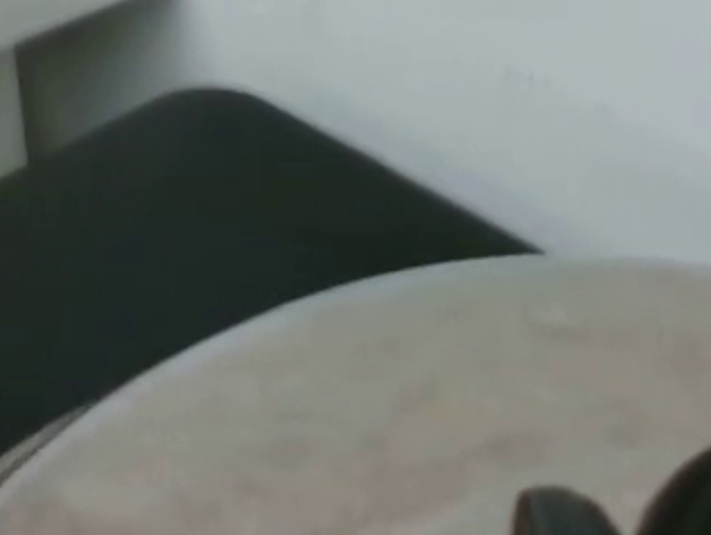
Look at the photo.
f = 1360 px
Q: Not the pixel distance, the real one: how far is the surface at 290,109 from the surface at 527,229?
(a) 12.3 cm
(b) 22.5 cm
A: (a) 12.3 cm
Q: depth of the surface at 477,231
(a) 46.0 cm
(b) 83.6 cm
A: (a) 46.0 cm
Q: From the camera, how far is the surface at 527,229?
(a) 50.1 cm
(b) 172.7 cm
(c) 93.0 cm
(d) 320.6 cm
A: (a) 50.1 cm
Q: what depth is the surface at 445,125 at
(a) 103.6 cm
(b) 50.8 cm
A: (b) 50.8 cm
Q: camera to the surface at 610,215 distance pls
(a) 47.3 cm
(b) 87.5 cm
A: (a) 47.3 cm
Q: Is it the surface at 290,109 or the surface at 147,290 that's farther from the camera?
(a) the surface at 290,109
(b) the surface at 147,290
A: (a) the surface at 290,109
